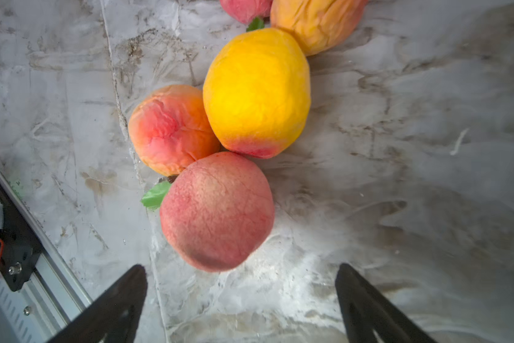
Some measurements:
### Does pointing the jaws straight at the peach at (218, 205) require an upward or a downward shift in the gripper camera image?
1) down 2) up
2) up

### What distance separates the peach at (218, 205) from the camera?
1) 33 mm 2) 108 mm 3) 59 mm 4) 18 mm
2) 108 mm

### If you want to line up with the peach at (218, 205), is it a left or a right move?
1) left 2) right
1) left

